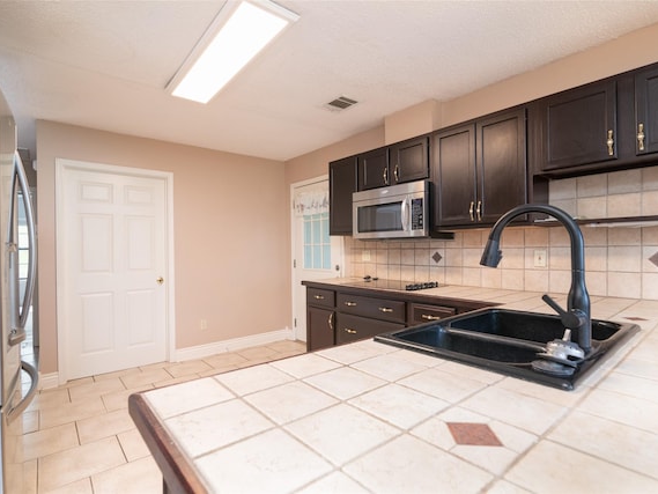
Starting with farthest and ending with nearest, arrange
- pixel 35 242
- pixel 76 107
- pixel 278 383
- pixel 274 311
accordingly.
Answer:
pixel 274 311
pixel 76 107
pixel 35 242
pixel 278 383

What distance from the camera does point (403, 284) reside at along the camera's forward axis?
3101 mm

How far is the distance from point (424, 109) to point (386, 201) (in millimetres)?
814

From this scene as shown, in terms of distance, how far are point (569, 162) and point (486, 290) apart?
3.24 feet

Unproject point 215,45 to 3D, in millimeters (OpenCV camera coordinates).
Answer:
(-658, -1165, 2019)

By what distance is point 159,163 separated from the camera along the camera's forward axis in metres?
3.74

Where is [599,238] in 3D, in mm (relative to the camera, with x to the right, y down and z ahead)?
(1669, -50, 2206)

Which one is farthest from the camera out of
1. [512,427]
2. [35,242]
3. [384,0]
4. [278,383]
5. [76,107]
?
[76,107]

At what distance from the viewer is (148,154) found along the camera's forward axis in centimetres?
367

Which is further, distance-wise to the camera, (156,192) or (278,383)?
(156,192)

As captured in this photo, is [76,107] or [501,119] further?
[76,107]

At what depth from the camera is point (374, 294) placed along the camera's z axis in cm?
276

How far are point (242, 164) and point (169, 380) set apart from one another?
8.47 ft

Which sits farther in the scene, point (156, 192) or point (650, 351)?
point (156, 192)

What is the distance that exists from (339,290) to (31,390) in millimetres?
2140

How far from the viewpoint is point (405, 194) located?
112 inches

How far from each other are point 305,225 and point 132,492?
3270 mm

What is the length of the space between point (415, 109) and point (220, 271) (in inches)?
110

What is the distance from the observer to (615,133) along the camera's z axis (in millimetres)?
1870

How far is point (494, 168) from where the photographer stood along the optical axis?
2.38 meters

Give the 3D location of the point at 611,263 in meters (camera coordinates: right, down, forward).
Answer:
(1.71, 0.10, 2.16)

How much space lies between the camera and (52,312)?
3130 millimetres

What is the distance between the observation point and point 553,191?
2370 mm
